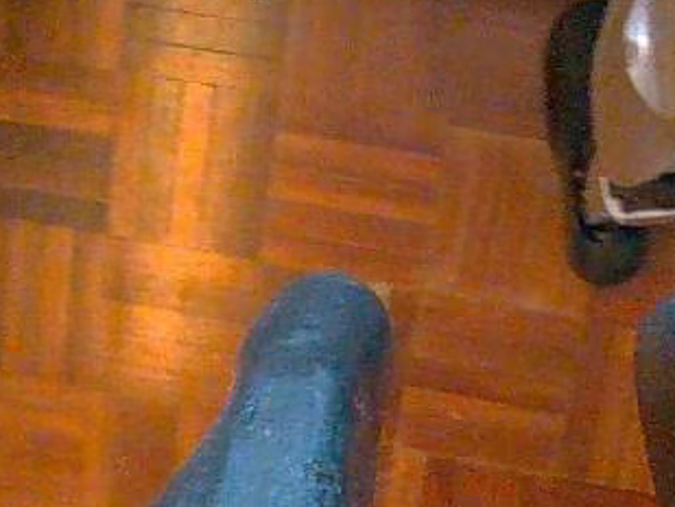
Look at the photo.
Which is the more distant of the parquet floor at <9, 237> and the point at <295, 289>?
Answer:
The parquet floor at <9, 237>
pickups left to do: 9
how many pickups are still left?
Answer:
there are 9 pickups left.
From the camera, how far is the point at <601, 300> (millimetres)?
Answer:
644 millimeters
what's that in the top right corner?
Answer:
i can't tell exactly what it is, but it's a curved black thing with a shiny greyish part beside it.
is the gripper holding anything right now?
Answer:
no, it doesn't look like it's holding anything.
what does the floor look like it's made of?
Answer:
it looks like it's made of wood.
